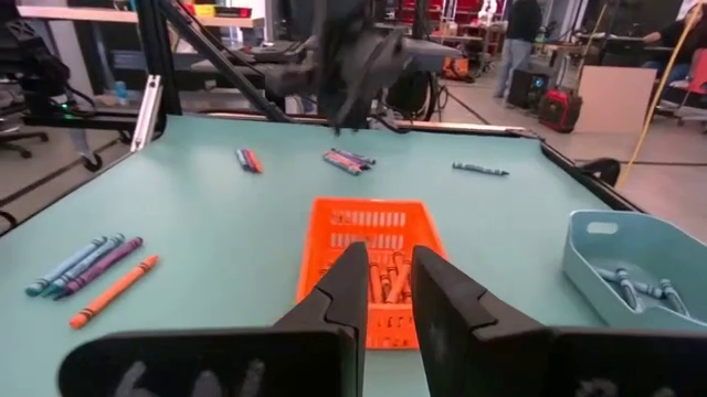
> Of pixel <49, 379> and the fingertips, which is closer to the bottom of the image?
Pixel <49, 379> is closer to the bottom edge than the fingertips.
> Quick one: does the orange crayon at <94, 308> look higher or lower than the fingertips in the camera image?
In the camera image, the orange crayon at <94, 308> appears lower than the fingertips.
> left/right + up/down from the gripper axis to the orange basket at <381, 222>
Right by 1 centimeter and down by 9 centimeters.
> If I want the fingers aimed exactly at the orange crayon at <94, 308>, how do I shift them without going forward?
Left by 22 centimeters and down by 12 centimeters.
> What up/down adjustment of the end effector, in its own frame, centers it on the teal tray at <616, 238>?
Move the gripper 11 centimeters down.
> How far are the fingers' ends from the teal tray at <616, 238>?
36 centimeters.
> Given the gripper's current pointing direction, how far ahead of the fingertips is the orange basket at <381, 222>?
23 centimeters.
